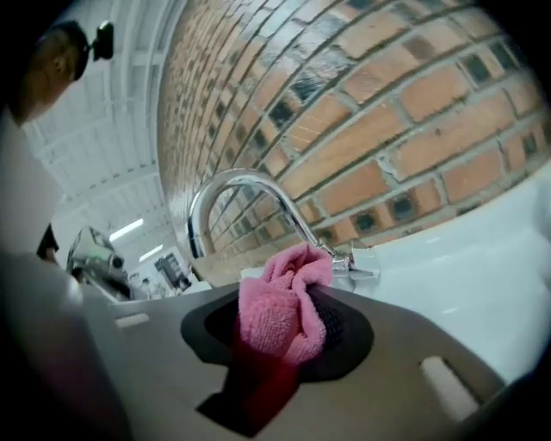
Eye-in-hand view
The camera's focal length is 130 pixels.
<question>What is the depth value of pixel x=263, y=132, in mm? Digits only.</question>
<answer>244</answer>
<question>Would you say pixel x=307, y=137 lies more than 100 millimeters from where the camera is? Yes or no?</question>
<answer>yes</answer>
<question>Pixel x=388, y=254 from pixel x=361, y=148, distance, in mm? Digits only.</question>
<answer>171</answer>
<question>Which is further off, pixel x=361, y=148 or pixel x=222, y=211?</question>
<answer>pixel x=222, y=211</answer>
<question>Can you tell how far pixel x=362, y=152 is from the camera, in mm? Digits only.</question>
<answer>156</answer>
